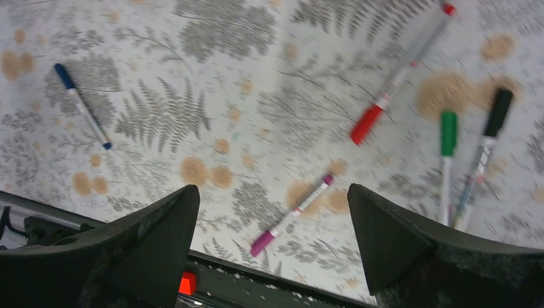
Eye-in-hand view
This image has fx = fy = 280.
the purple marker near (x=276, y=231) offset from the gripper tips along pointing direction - 6.1 centimeters.
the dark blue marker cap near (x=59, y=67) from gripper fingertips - 41.5 centimeters.
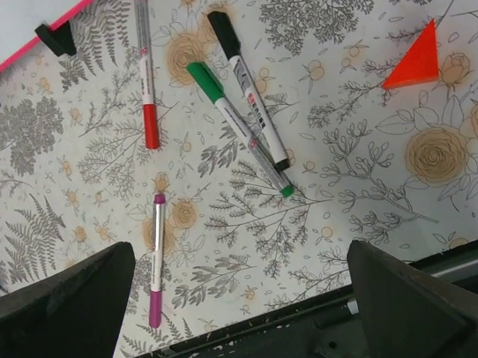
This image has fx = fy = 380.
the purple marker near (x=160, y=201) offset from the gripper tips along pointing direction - 15.5 centimeters.
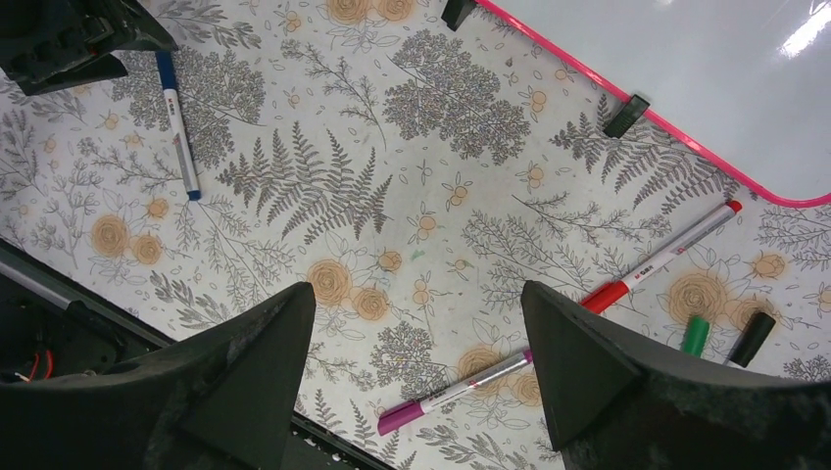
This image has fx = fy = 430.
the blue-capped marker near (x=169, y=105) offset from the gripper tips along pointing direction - 24.5 centimeters.
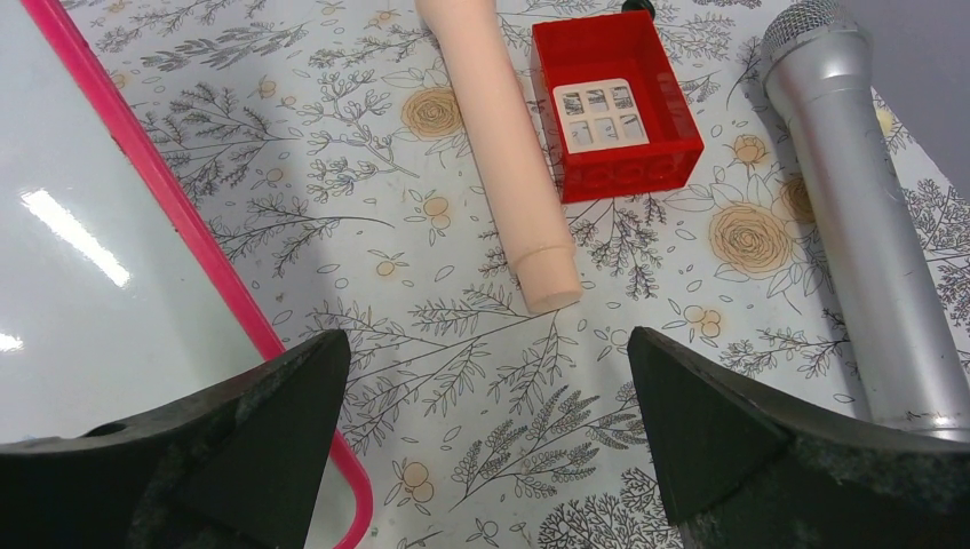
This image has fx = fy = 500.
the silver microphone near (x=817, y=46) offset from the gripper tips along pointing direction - 15.8 centimeters.
